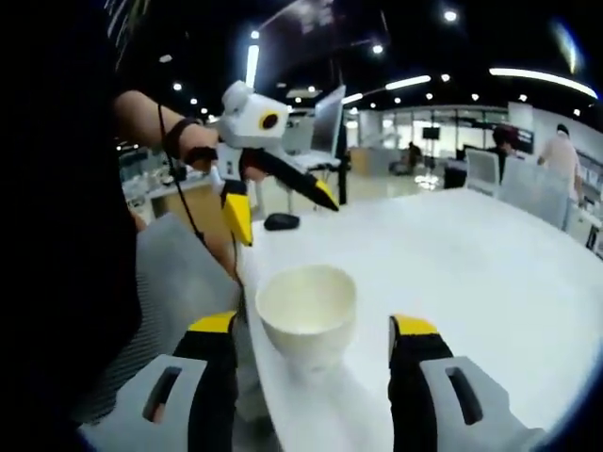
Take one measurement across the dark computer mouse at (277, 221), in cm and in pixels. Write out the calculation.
True span ≈ 9.3 cm
Edge pixels: (264, 221), (299, 221)
Span in the image = 299 - 264 = 35 px
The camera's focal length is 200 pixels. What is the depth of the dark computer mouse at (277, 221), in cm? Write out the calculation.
Distance = focal length · true span / span in the image = 200 · 9.3 / 35 = 53.1 cm
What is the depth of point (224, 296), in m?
0.26
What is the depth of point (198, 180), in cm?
164.6
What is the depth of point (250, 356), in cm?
20.3
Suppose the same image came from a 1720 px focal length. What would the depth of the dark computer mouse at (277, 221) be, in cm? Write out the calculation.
Distance = focal length · true span / span in the image = 1720 · 9.3 / 35 = 457.0 cm
